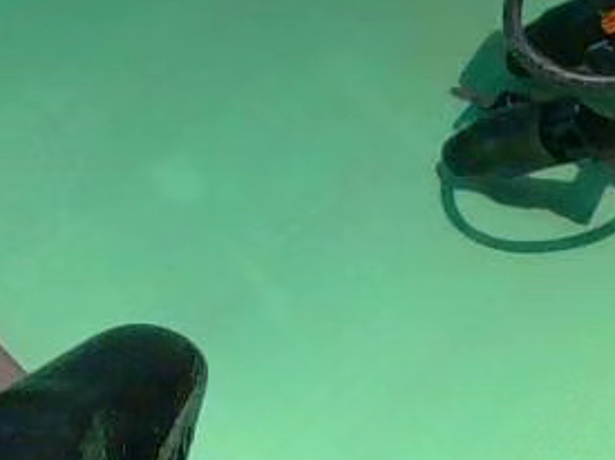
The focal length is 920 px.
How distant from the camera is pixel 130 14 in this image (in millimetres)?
437

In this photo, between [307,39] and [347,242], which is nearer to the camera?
[347,242]

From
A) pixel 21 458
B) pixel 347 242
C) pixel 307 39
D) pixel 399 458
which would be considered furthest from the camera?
pixel 307 39

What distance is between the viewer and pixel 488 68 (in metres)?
0.415

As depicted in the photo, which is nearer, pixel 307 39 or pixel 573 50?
pixel 573 50

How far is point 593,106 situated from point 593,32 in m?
0.025

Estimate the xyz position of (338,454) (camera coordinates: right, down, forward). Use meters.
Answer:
(0.011, 0.076, 0.302)

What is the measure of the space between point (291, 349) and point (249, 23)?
0.176 metres

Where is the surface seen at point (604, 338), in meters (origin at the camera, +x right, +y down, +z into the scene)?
(0.111, 0.041, 0.329)

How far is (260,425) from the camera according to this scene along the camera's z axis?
0.308 m

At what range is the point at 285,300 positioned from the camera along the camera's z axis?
340 millimetres

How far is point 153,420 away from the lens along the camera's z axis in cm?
8.8

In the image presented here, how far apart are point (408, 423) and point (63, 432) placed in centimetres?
24.5

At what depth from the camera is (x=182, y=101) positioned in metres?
0.402

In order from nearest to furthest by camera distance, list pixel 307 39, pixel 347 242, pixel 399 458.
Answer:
pixel 399 458, pixel 347 242, pixel 307 39

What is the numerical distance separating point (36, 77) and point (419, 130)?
0.167 meters

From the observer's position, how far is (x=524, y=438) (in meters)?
0.305

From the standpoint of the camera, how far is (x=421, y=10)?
0.439m

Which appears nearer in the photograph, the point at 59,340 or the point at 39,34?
the point at 59,340

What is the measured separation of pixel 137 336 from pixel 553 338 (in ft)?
0.836

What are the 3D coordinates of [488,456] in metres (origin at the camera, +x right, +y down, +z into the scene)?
(0.062, 0.078, 0.301)

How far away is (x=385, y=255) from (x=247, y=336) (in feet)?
0.207

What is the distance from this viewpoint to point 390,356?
0.325m
